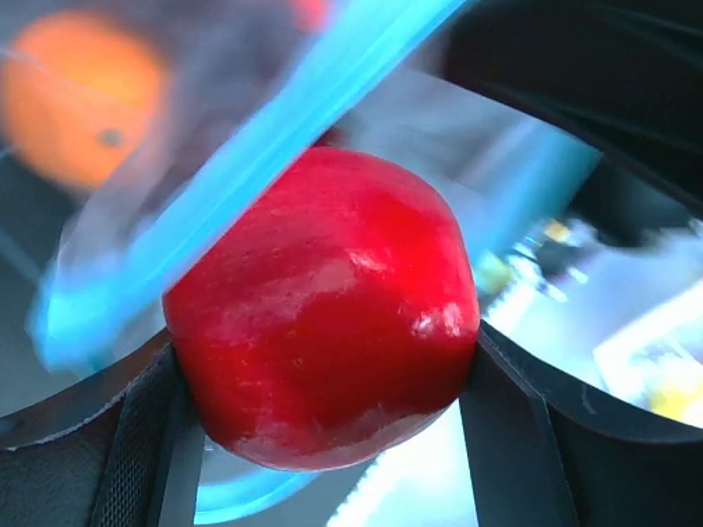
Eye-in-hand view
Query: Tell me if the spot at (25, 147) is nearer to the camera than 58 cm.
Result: yep
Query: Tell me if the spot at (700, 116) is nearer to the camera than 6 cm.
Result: nope
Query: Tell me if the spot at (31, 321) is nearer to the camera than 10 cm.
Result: nope
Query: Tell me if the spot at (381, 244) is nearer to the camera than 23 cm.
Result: yep
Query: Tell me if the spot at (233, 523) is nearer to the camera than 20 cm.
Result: yep
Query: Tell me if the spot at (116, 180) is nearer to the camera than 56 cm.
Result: yep
